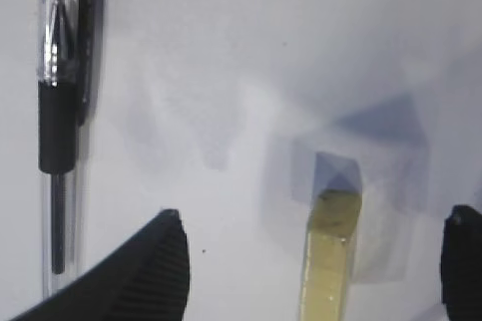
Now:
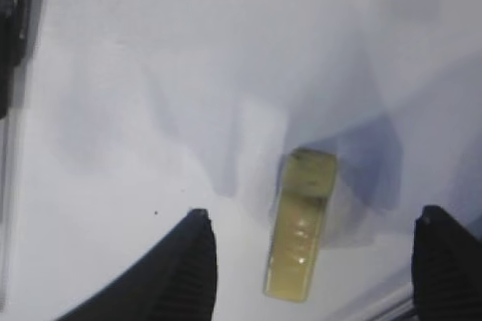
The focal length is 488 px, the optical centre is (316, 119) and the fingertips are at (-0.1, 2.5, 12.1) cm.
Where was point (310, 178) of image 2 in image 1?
[335, 218]
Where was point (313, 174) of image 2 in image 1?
[338, 215]
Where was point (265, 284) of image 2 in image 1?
[299, 320]
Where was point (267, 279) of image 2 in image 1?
[301, 315]
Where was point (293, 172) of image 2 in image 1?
[320, 214]
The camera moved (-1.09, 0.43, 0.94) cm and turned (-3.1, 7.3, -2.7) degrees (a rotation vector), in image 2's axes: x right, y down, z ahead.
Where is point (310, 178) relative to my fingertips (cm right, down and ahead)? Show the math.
Same point in image 1: (335, 218)
Lens distortion: small
Corrected for the turn = (335, 218) rotated by (3.1, -7.3, 2.7) degrees = (269, 190)
Parallax in x = 269 − 310 = -41 px
Pixels from centre = 269 − 316 = -47 px
Depth = (focal length × move right − pixels from centre × move ahead) / parallax = (488 × (-1.09) − (-47) × 0.94) / (-41) = (-531.92 − (-44.18)) / (-41) = -487.74 / (-41) = 11.9 cm
Right of the camera = (x − centre x) × depth / focal length = (310 − 316) × 11.9 / 488 = -0.1 cm
Down from the camera = (y − centre y) × depth / focal length = (178 − 119) × 11.9 / 488 = 1.4 cm
From the fingertips = (right, down, depth) − fingertips = (-0.1, 1.4, 11.9) − (-0.1, 2.5, 12.1) = (0.0, -1.1, -0.2) cm
Would the fingertips close on that exact spot? maybe
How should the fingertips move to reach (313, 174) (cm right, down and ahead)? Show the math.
Same point in image 1: (338, 215)
Lens distortion: small
Corrected for the turn = (338, 215) rotated by (3.1, -7.3, 2.7) degrees = (272, 188)
Parallax in x = 272 − 313 = -41 px
Pixels from centre = 272 − 316 = -44 px
Depth = (focal length × move right − pixels from centre × move ahead) / parallax = (488 × (-1.09) − (-44) × 0.94) / (-41) = (-531.92 − (-41.36)) / (-41) = -490.56 / (-41) = 12.0 cm
Right of the camera = (x − centre x) × depth / focal length = (313 − 316) × 12.0 / 488 = -0.1 cm
Down from the camera = (y − centre y) × depth / focal length = (174 − 119) × 12.0 / 488 = 1.4 cm
From the fingertips = (right, down, depth) − fingertips = (-0.1, 1.4, 12.0) − (-0.1, 2.5, 12.1) = (0.0, -1.1, -0.1) cm
Would the fingertips close on that exact spot? maybe
